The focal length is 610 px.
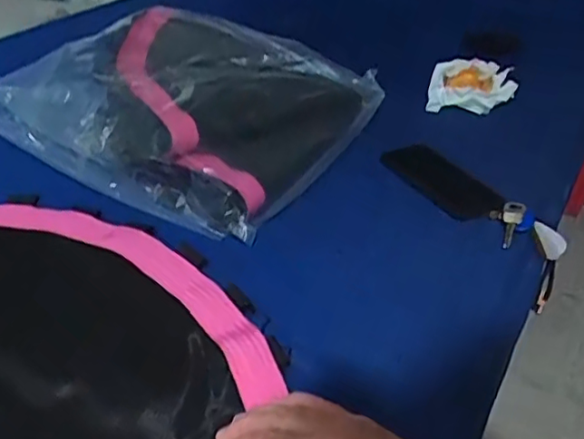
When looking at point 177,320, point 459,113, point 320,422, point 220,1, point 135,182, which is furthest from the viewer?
point 220,1

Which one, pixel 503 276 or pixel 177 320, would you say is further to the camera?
pixel 503 276

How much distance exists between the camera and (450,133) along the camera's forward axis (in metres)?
0.998

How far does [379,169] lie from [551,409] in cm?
85.9

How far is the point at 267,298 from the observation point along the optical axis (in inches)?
29.23

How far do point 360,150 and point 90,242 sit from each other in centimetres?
34.7

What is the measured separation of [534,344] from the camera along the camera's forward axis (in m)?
1.421

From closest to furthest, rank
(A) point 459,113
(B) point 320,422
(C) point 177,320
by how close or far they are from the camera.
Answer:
(B) point 320,422
(C) point 177,320
(A) point 459,113

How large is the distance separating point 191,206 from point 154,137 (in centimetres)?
8.8

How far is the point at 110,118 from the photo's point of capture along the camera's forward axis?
0.718 m

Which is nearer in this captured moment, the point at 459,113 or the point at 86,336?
the point at 86,336

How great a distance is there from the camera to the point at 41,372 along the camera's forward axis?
1.772 ft

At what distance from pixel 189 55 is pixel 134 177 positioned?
11.02 inches

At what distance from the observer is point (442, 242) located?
2.462 feet

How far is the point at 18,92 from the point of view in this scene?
75.1 centimetres

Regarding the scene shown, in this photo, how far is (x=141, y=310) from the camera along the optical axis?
580 millimetres

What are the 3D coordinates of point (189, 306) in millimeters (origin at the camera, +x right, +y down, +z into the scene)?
(-97, 82, 581)

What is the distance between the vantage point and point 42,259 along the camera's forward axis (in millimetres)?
623

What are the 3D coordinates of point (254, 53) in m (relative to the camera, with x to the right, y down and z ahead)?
(-0.052, -0.226, 0.841)

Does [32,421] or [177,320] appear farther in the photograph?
[177,320]

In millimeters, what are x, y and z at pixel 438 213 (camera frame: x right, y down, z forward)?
(178, -7, 749)

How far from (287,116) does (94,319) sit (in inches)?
14.52

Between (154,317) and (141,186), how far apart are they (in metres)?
0.191
